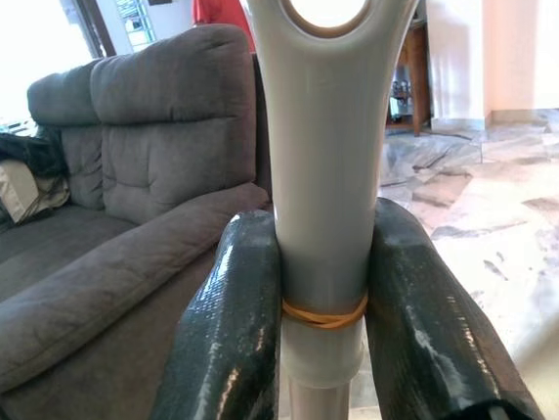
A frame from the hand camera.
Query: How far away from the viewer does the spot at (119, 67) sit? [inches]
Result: 44.0
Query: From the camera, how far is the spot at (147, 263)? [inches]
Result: 31.5
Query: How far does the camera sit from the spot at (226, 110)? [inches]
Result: 36.2
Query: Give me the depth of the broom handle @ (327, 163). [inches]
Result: 2.6
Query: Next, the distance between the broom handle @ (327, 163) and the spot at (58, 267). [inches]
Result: 44.6
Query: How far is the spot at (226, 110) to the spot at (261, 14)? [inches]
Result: 35.0
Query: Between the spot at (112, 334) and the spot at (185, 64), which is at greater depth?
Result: spot at (185, 64)
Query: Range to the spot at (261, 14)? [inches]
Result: 2.4
